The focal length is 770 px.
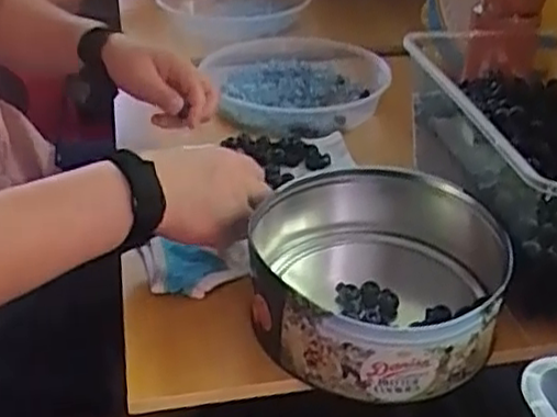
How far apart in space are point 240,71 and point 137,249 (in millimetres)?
456

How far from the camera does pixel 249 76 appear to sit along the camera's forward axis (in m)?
0.992

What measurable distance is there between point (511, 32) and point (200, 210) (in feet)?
1.322

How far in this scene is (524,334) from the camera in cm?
57.6

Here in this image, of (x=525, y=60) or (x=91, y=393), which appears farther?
(x=525, y=60)

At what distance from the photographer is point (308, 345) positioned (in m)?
0.519

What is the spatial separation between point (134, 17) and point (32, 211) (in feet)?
3.023

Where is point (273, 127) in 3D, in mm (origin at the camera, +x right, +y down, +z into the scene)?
(-6, -90, 857)

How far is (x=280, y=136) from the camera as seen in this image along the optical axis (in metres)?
0.860

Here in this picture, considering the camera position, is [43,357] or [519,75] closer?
[43,357]

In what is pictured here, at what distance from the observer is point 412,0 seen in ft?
4.396

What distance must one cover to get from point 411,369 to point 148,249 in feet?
0.800

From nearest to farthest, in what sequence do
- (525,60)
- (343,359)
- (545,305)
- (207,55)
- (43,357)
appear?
(343,359) < (545,305) < (43,357) < (525,60) < (207,55)

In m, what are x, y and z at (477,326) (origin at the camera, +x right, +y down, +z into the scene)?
(0.132, 0.079, 0.509)

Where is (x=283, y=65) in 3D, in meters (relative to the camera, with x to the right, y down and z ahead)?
(0.007, -0.188, 1.006)

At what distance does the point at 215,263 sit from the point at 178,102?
0.236 m

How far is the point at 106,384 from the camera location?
0.710 meters

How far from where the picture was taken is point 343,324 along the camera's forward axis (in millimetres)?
494

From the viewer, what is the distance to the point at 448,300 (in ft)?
1.966

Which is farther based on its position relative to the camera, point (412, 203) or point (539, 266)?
point (412, 203)

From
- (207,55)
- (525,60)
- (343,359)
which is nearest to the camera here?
(343,359)

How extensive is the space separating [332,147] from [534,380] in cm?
45.6

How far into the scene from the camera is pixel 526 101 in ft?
2.311
